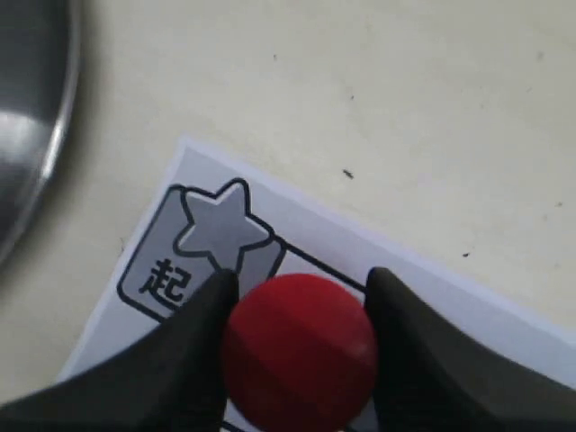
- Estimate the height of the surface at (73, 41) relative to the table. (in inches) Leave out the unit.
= 0.6
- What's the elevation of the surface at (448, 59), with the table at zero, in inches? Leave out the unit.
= 0.0
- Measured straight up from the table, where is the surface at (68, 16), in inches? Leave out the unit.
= 0.6
